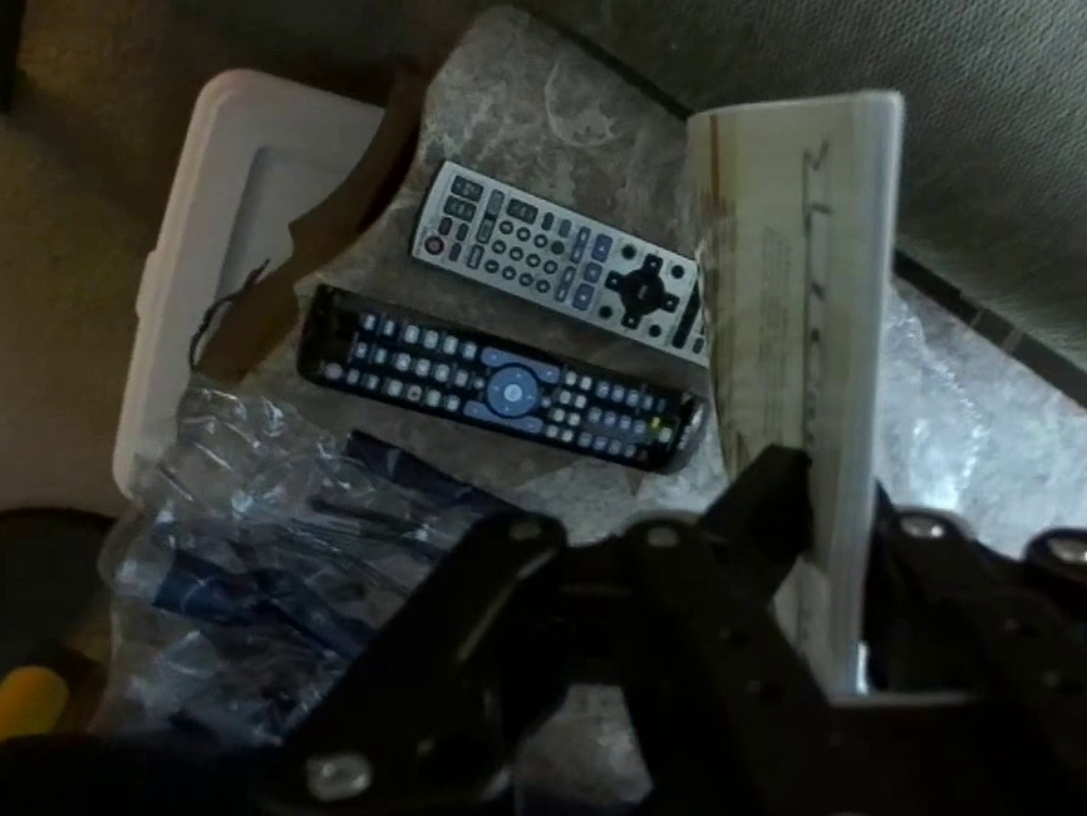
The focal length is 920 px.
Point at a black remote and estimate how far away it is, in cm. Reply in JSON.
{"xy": [505, 381], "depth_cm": 45.2}
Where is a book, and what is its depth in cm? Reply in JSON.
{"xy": [761, 294], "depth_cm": 15.6}
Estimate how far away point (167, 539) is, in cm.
41.4
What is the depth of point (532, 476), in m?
0.490
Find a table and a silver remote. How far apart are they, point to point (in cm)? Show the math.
Table: at (529, 79), depth ≈ 45.5 cm
Silver remote: at (559, 255), depth ≈ 45.6 cm
Gap across the image ≈ 8.8 cm
Depth gap = 45.6 - 45.5 = 0.1 cm
Distance = sqrt(gap across the image^2 + depth gap^2) = sqrt(8.8^2 + 0.1^2) = 8.8 cm
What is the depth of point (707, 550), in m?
0.119
